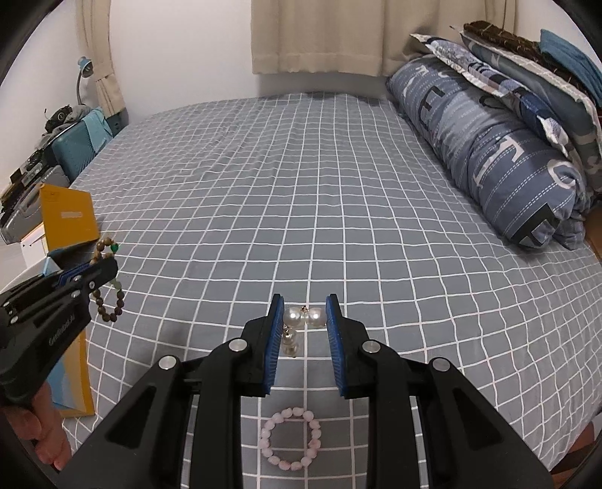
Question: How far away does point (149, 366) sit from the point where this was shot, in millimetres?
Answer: Roughly 217 millimetres.

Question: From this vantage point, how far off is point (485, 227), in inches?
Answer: Approximately 15.8 inches.

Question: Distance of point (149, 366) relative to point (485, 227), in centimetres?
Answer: Best guess: 65.5 centimetres.

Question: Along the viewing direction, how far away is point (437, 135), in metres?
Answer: Approximately 0.533 metres.

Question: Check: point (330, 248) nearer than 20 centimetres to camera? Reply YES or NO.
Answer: NO

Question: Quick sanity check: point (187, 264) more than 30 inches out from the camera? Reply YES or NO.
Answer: NO

